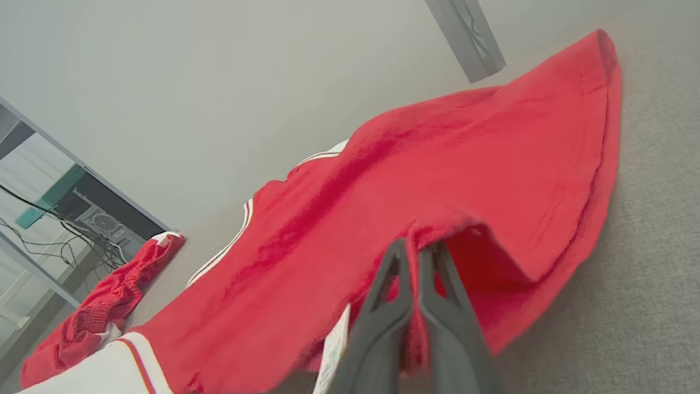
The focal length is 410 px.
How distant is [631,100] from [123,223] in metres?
1.46

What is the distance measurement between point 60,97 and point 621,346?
100.6 cm

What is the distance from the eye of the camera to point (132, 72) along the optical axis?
30.96 inches

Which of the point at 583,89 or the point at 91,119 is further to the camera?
the point at 91,119

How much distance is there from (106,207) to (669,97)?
4.829ft

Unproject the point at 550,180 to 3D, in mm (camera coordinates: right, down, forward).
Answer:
(115, -9, 222)

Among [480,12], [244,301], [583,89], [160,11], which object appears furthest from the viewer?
[160,11]

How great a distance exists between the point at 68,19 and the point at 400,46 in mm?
566

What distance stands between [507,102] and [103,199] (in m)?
1.36

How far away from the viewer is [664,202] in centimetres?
17.9

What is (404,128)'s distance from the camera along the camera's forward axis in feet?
1.11

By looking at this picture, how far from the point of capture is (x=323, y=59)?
69.6 centimetres

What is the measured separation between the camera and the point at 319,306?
262mm

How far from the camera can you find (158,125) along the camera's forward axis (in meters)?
0.86

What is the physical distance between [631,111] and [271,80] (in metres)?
0.62

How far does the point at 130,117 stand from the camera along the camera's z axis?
0.86 metres

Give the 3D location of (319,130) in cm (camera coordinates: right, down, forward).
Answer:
(-5.9, -12.8, 80.0)

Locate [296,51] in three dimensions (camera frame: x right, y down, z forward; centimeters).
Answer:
(-8.9, -24.6, 69.8)

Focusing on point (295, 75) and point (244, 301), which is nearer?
point (244, 301)

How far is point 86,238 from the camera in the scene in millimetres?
1364

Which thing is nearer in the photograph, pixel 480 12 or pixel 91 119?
pixel 480 12

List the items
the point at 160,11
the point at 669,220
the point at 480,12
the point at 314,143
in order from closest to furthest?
the point at 669,220
the point at 480,12
the point at 160,11
the point at 314,143

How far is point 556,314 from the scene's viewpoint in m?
0.18
